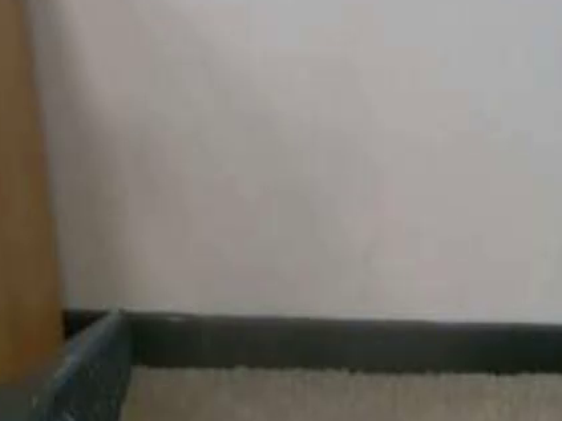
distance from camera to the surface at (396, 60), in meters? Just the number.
0.612
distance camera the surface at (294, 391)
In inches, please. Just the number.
28.2
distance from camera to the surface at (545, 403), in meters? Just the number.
0.700
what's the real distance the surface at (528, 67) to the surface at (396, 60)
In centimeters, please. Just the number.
12.2
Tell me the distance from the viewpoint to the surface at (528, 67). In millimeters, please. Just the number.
592
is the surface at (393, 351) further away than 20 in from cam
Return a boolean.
True
